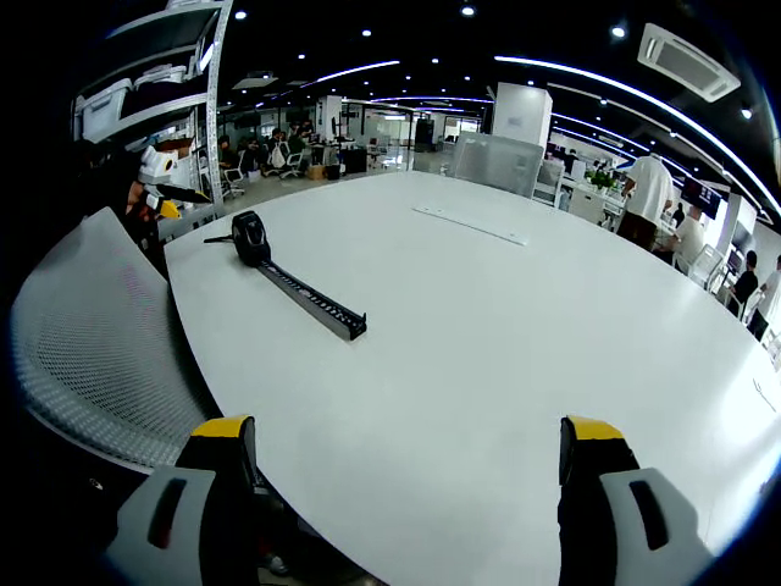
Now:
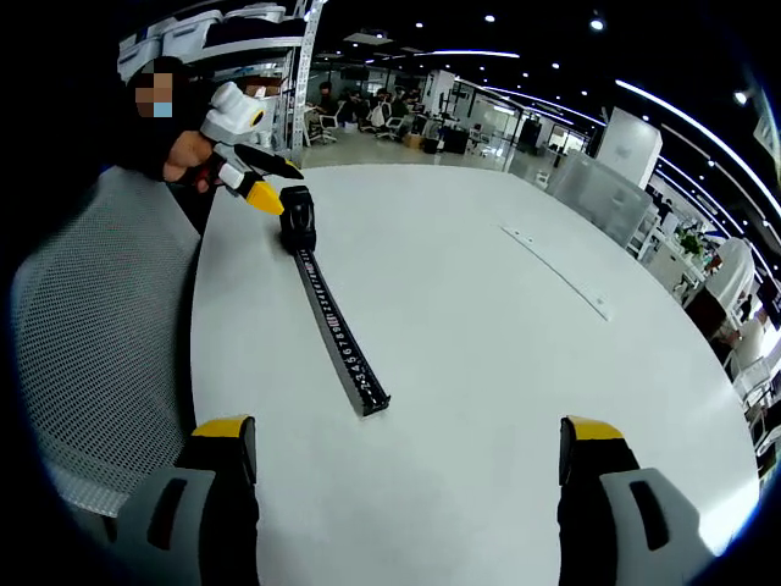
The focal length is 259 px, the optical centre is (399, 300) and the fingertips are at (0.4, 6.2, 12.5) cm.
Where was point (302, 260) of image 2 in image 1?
[265, 268]
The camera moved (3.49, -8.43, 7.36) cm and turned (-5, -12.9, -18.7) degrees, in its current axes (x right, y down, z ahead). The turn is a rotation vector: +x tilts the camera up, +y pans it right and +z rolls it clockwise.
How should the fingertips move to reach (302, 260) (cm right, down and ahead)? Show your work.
Same point in image 1: (265, 268)
Lens distortion: too large to triangulate
Depth by eye ≈ 32.2 cm
Right of the camera ≈ -12.9 cm
Down from the camera ≈ -5.2 cm
From the fingertips = (right, down, depth) − fingertips = (-12.9, -5.2, 32.2) − (0.4, 6.2, 12.5) = (-13.3, -11.4, 19.7) cm
Between the fingers? no
